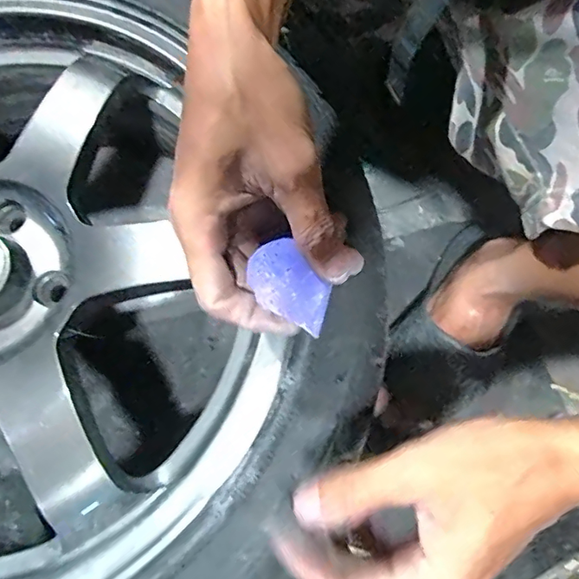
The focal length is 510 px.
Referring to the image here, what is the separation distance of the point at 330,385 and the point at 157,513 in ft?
0.429

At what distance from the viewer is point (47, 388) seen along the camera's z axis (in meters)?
0.345

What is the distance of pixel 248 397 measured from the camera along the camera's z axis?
0.322 m

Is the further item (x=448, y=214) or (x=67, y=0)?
(x=448, y=214)

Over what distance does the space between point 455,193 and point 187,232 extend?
446mm

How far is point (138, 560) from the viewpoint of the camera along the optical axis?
294mm

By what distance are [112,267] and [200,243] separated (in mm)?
139

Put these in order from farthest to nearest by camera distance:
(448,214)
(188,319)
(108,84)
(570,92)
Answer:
(448,214), (188,319), (108,84), (570,92)

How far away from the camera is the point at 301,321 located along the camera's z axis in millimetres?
251

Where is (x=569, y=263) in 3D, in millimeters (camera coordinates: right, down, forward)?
(185, -17, 335)

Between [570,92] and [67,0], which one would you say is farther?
[67,0]

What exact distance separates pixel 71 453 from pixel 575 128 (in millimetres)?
356

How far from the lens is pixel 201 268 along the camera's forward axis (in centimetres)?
24.7

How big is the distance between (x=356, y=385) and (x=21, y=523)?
0.399 meters

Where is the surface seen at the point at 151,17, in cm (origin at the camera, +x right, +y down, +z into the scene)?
(-11.0, -21.7, 40.1)

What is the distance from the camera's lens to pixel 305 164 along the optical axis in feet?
0.747

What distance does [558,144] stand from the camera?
0.285 m

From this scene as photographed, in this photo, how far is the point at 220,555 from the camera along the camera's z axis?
12.25 inches

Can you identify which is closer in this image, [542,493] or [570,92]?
[542,493]

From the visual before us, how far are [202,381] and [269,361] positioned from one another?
0.680ft

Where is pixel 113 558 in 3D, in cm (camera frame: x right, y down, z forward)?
(-10.2, 15.6, 29.5)

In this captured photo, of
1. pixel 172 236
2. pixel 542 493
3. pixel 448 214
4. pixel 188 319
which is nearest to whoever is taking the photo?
pixel 542 493

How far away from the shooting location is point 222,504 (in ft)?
1.055
